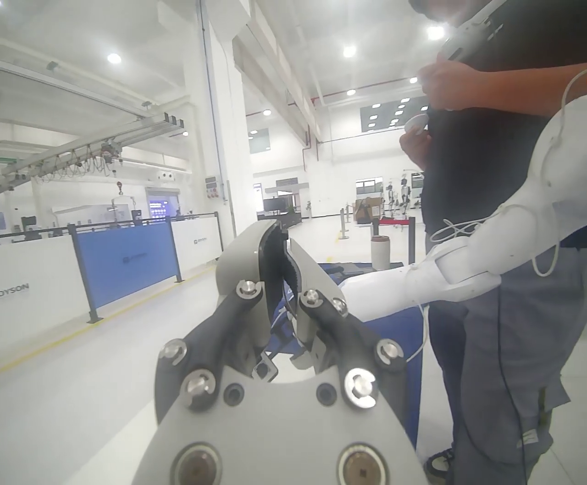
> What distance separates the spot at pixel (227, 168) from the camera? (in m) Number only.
4.81
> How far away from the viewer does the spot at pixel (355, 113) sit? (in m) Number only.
7.76
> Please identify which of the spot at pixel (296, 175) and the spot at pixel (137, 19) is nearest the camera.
spot at pixel (137, 19)
